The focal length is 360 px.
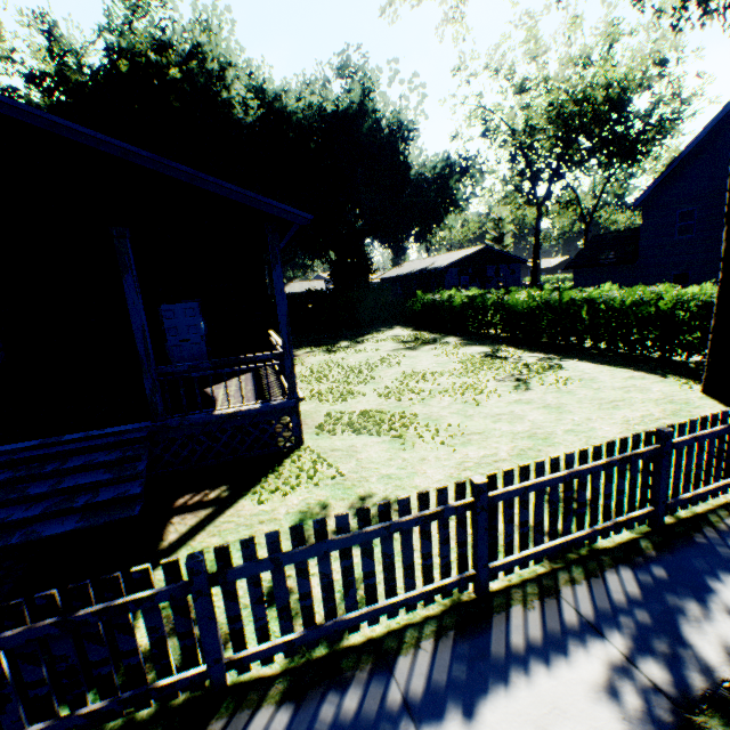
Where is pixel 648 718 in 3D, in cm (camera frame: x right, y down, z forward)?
(197, 245, 253)

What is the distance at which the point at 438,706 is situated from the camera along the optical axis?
271 centimetres

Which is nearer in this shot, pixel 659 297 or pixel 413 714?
pixel 413 714

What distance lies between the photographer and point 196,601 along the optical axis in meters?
2.76

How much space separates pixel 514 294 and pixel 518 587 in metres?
16.5

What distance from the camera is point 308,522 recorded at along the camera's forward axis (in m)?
5.15

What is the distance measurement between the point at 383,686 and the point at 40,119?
7.91 meters

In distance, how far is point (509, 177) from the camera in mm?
38375

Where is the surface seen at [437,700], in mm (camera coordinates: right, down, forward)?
(544, 2524, 2742)

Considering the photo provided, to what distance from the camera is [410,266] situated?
52781 mm

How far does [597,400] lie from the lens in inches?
352

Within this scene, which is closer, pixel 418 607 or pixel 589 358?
pixel 418 607

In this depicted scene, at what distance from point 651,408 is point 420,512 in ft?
25.0

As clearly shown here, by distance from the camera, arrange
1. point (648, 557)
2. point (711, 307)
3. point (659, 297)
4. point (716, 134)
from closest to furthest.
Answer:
point (648, 557) → point (711, 307) → point (659, 297) → point (716, 134)

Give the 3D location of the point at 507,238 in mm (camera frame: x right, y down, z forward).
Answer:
(26408, -23438, 67875)

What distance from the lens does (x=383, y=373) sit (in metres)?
13.6

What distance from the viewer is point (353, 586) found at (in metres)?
3.29

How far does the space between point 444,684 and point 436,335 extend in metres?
19.9

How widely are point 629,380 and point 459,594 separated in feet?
31.0

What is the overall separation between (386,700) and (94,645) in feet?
7.22

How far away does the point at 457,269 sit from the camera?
4081 cm

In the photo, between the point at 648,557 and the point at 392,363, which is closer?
the point at 648,557

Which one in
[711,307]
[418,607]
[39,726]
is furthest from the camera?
[711,307]
